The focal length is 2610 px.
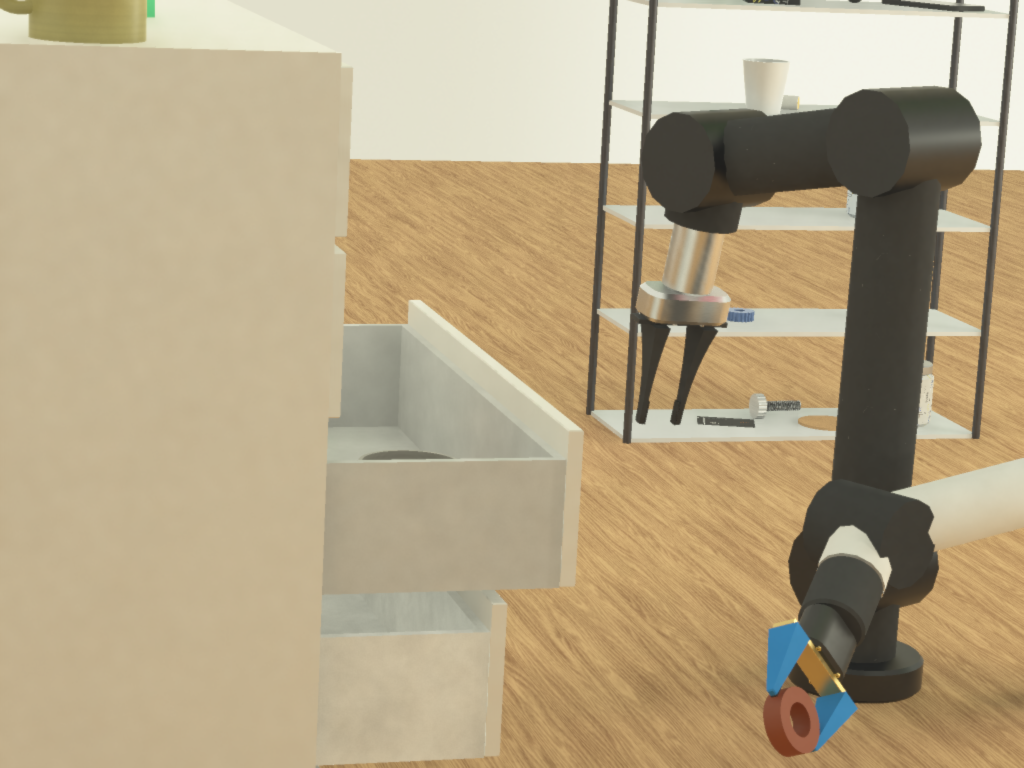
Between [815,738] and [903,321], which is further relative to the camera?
[903,321]

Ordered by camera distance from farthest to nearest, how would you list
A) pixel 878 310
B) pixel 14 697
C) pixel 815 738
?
pixel 878 310 → pixel 815 738 → pixel 14 697

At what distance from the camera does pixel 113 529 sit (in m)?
1.902

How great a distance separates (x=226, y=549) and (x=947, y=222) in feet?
7.065

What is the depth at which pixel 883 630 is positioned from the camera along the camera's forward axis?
2679 millimetres

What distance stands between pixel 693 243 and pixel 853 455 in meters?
0.312

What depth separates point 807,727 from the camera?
2.344 m

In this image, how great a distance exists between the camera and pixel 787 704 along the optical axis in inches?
91.47

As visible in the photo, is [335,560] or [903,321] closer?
[335,560]

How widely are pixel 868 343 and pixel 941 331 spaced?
127.3cm

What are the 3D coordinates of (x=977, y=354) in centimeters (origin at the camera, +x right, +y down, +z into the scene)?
(81.5, -5.2, 456.3)

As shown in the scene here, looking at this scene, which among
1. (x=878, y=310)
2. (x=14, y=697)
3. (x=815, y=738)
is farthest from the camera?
(x=878, y=310)

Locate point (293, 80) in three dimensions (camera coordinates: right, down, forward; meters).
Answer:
(-0.156, -0.217, 1.866)

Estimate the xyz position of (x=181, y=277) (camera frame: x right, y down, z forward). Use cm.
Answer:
(-23.8, -7.7, 187.6)

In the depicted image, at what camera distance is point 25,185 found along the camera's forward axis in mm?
1833

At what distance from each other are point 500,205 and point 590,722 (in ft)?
11.824

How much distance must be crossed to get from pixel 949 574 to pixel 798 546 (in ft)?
1.738

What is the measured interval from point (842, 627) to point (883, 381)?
1.032 feet

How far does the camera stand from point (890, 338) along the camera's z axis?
8.551 feet

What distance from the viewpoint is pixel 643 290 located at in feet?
9.272

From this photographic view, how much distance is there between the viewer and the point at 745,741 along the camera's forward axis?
253.2 centimetres

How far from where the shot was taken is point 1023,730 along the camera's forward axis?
2605 mm
